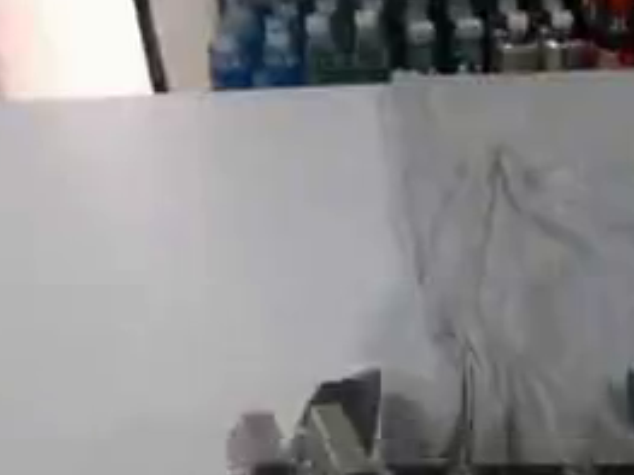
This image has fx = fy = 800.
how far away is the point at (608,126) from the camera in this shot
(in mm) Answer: 360 mm.
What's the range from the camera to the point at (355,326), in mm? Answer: 264 mm.
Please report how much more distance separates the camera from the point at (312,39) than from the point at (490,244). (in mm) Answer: 883 mm.
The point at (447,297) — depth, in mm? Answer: 270 mm.
